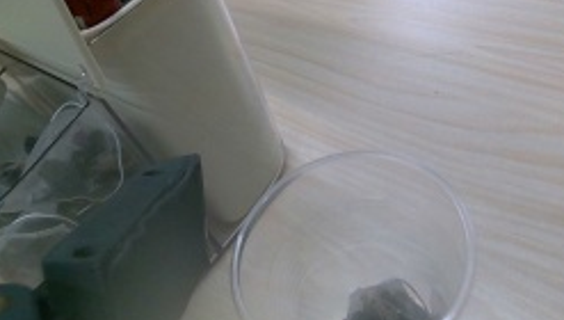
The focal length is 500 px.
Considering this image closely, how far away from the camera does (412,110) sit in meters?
0.290

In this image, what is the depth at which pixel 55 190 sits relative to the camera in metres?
0.192

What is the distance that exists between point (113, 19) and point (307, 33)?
0.215 m

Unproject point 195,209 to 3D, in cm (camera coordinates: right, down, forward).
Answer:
(-1.5, 0.9, 9.1)

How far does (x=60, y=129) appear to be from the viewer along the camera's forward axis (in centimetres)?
19.5

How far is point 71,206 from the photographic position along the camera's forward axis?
0.197 metres

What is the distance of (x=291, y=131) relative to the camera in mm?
310

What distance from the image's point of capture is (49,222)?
19.6 cm

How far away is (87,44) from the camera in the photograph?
0.558 ft

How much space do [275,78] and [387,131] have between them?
97mm

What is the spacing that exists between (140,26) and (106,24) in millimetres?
12

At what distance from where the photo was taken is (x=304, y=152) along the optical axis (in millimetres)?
296

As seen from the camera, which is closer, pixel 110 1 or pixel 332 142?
pixel 110 1

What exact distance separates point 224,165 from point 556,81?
0.636 ft

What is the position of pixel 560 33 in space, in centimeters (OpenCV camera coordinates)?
(17.6, -8.1, 29.2)

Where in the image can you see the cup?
[352, 254]

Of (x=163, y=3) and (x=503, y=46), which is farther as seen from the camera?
(x=503, y=46)

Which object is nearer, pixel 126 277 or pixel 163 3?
pixel 126 277
